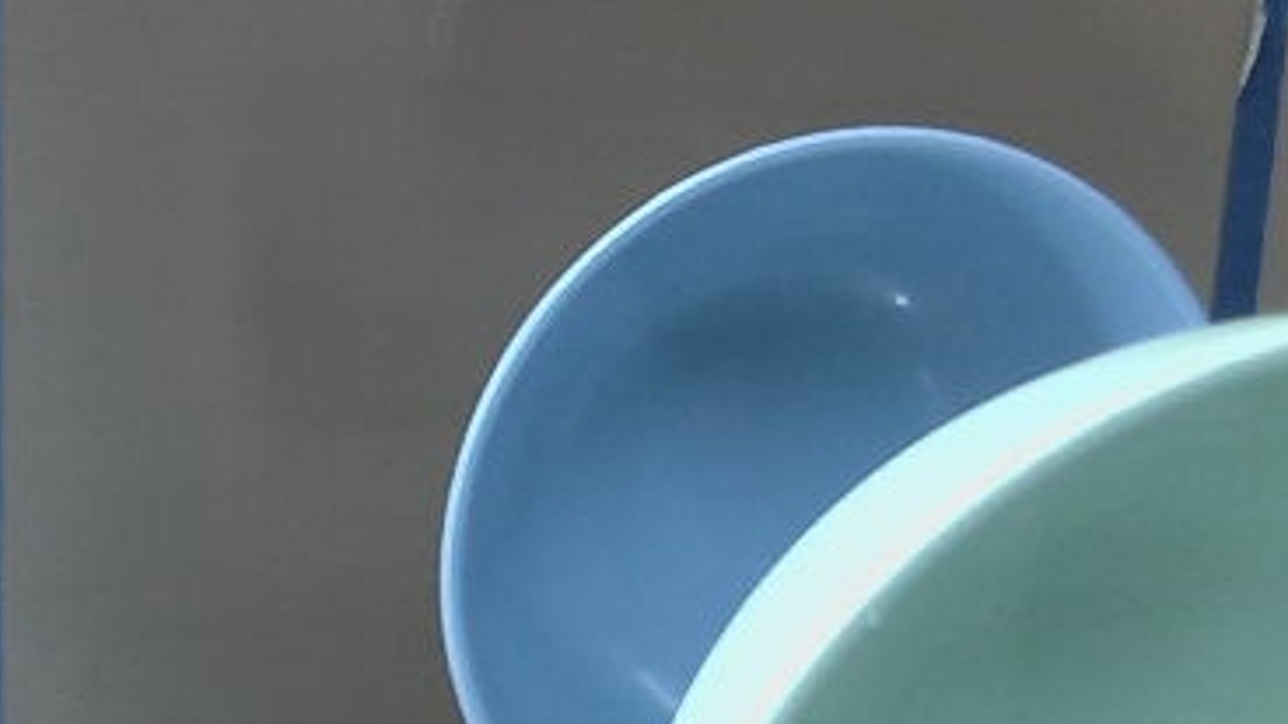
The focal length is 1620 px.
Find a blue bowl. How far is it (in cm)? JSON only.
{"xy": [845, 288], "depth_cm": 28.9}
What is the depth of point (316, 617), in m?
0.305
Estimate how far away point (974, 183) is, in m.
0.258
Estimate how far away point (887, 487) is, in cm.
15.6
